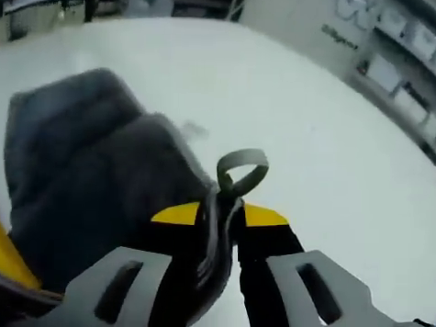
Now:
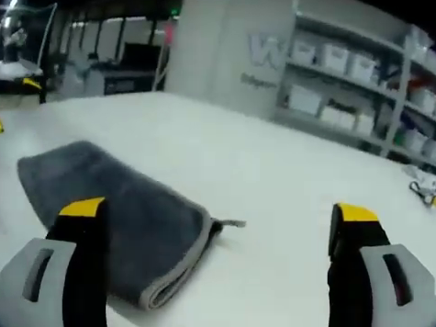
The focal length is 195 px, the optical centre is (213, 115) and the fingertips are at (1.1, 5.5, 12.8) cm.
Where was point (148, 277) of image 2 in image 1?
out of view
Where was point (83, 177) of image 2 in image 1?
[73, 124]
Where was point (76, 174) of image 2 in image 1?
[66, 118]
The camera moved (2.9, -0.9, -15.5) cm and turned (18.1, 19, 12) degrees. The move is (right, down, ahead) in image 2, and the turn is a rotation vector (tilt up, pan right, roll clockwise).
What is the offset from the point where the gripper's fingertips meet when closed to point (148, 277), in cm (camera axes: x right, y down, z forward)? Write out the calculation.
In image 1: out of view, so can't triangulate
Depth: about 12.4 cm
Right of the camera: about -6.0 cm
Down from the camera: about 14.7 cm
From the fingertips = (right, down, depth) - fingertips = (-6.0, 14.7, 12.4) - (1.1, 5.5, 12.8) = (-7.1, 9.2, -0.4) cm
Between the fingers? no
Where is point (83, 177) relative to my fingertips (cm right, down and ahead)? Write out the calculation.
In image 1: (73, 124)
Lens distortion: significant, but it mostly cancels in the depth
With the camera's turn undone = (73, 124) rotated by (-18.1, -19, -12) degrees = (-76, 265)
Shift in x = -76 - 83 = -159 px
Pixels from centre = -76 - 213 = -289 px
Depth = (focal length * move right - pixels from centre * move ahead) / shift = (195 * 2.9 - (-289) * (-15.5)) / (-159) = (565.5 - 4479.5) / (-159) = -3914 / (-159) = 24.6 cm
Right of the camera: about -20.5 cm
Down from the camera: about 9.8 cm
From the fingertips = (right, down, depth) - fingertips = (-20.5, 9.8, 24.6) - (1.1, 5.5, 12.8) = (-21.6, 4.3, 11.8) cm
Between the fingers? no
